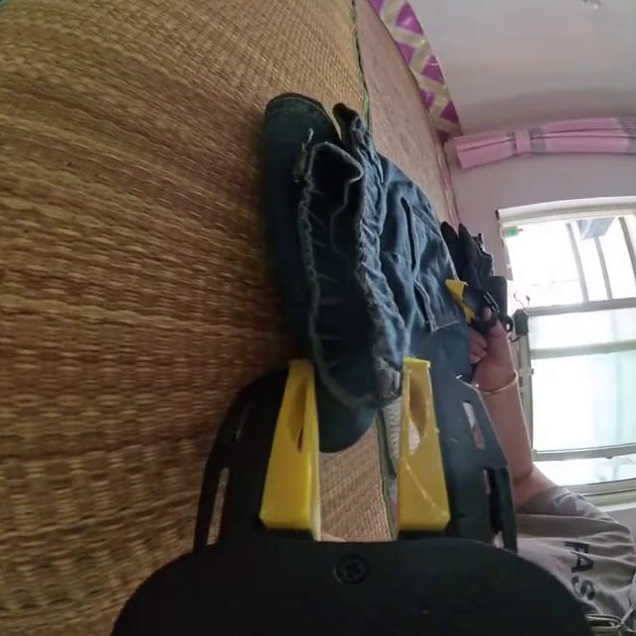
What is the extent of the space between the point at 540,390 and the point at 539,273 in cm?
105.2

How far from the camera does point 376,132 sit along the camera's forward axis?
0.549 metres

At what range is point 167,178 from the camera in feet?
0.522

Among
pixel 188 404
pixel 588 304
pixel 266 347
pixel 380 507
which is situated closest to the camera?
pixel 188 404

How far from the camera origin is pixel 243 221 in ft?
0.692

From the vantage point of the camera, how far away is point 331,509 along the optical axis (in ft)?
0.796

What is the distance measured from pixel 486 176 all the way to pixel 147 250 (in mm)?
2892

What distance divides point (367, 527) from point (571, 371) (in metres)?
2.496

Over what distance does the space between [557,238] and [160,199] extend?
2.923m

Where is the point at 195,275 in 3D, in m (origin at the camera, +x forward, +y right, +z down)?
(0.172, -0.079, -0.028)

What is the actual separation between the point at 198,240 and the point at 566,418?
2.756 meters

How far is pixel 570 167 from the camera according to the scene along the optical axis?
1.659 m

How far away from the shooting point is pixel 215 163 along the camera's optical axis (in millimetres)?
192

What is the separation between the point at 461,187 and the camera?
2280 mm

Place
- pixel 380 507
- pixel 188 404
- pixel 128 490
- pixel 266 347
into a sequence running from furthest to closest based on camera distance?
pixel 380 507, pixel 266 347, pixel 188 404, pixel 128 490

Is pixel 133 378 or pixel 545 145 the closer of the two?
pixel 133 378

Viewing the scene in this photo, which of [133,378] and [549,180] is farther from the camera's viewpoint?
[549,180]

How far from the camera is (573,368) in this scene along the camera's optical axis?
5.508 ft

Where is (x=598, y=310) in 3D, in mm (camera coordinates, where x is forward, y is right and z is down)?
(1581, 2338, -161)

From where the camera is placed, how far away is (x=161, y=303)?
5.95 inches

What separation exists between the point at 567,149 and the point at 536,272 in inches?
49.52

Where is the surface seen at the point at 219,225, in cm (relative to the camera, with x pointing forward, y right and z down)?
(19.2, -7.2, -6.7)

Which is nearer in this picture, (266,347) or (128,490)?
(128,490)
